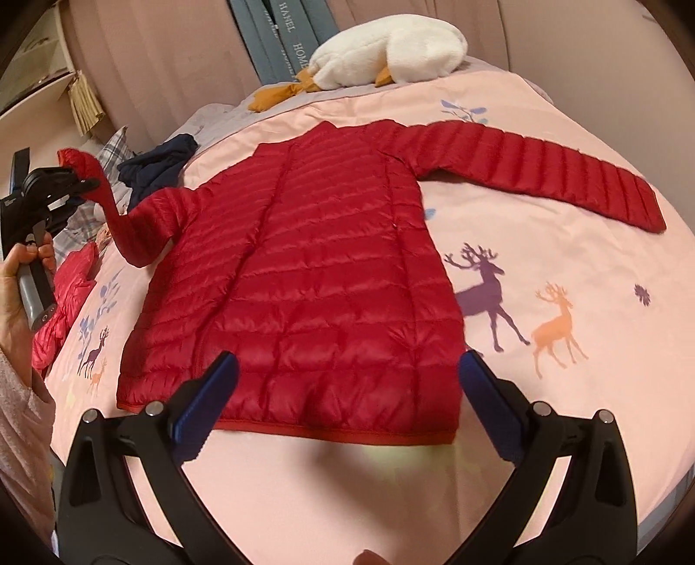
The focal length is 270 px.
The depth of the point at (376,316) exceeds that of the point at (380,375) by 0.031 metres.
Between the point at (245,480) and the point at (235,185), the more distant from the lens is the point at (235,185).
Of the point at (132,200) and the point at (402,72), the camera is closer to the point at (402,72).
